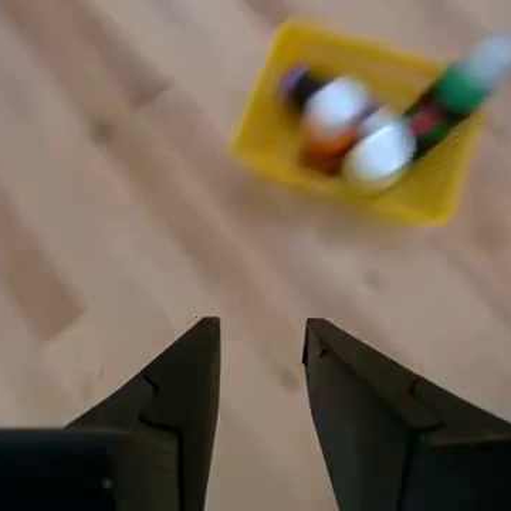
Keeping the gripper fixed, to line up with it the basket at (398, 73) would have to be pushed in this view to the left.
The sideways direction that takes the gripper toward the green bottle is right.
